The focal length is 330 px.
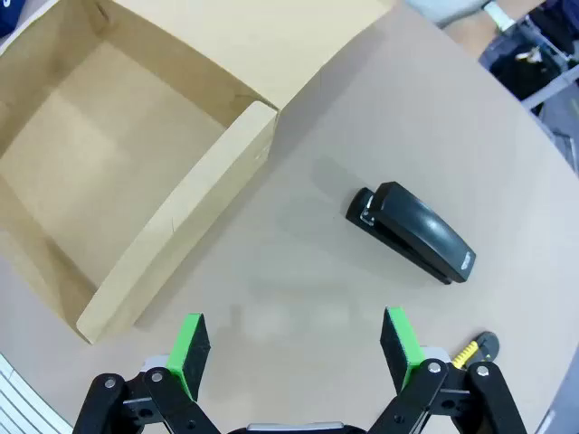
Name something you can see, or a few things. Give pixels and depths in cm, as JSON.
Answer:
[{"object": "box wall", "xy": [174, 241], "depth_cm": 18.8}, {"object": "black stapler", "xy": [413, 231], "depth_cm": 23.6}]

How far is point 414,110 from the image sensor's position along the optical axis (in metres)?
0.31

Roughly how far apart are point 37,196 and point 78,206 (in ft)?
0.16

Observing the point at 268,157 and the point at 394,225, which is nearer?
the point at 394,225

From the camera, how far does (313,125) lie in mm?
287

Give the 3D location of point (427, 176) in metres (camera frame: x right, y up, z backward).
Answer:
(0.133, 0.045, -0.297)

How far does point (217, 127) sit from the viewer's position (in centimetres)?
27.5

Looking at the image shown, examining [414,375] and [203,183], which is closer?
[414,375]

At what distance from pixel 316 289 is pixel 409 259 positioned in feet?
0.29

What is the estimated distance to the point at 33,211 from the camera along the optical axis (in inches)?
9.28

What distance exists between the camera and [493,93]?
0.34m

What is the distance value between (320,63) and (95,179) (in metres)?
0.21

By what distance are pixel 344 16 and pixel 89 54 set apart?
0.26 m

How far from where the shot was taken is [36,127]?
0.25 meters

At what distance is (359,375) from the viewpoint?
258mm

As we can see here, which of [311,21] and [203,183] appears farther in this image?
[311,21]

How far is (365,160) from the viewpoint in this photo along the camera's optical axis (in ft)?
0.95

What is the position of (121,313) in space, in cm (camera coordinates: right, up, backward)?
(-10.3, -5.5, -17.8)
